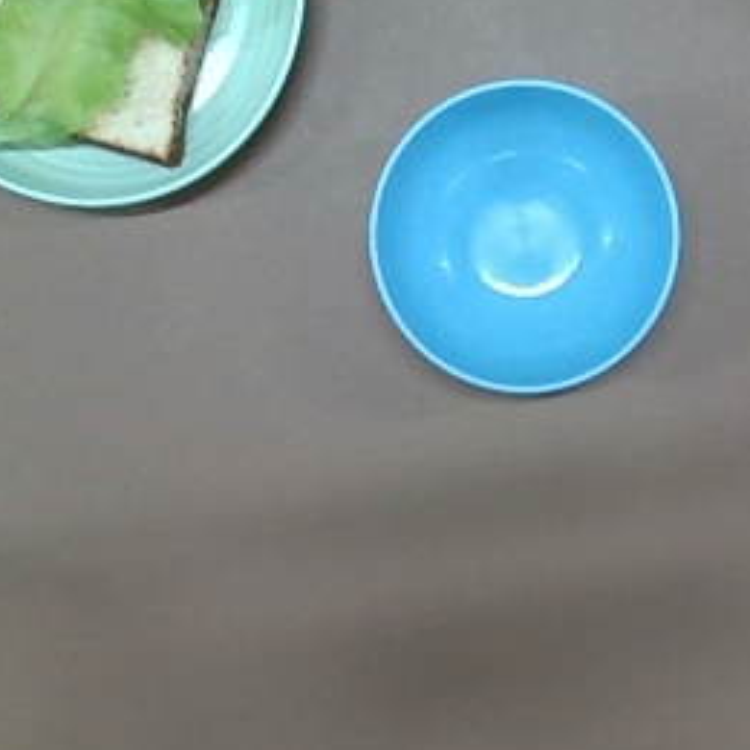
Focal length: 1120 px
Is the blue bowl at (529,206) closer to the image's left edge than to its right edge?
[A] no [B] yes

[A] no

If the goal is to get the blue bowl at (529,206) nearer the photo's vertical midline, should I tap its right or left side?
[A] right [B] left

[A] right

